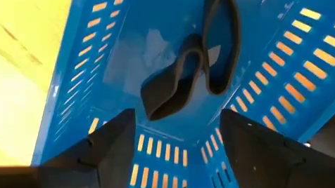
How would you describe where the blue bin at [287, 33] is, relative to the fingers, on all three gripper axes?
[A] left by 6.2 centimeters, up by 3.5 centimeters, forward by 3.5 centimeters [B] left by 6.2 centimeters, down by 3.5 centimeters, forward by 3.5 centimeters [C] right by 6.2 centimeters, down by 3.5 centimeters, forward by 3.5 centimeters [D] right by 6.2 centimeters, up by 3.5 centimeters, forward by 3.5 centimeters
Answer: [D]
